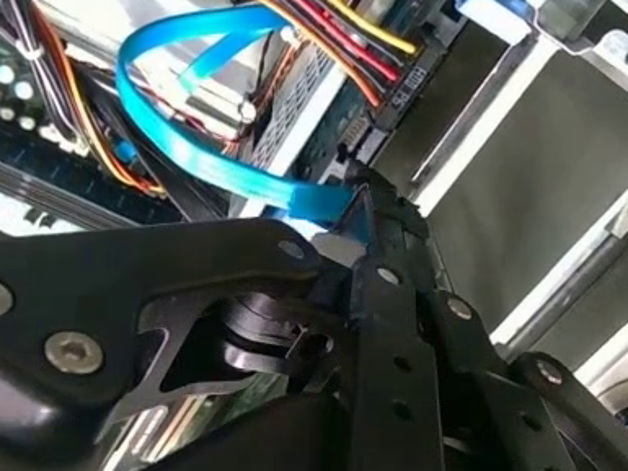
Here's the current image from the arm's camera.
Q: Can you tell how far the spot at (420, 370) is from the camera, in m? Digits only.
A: 0.090
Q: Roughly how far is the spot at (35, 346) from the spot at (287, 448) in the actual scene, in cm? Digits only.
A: 3.1
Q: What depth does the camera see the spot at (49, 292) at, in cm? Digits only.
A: 7.8
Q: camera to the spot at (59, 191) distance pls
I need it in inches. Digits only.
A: 11.6
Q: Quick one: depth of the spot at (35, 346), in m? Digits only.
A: 0.071
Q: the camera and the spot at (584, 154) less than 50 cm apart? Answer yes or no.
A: Yes.
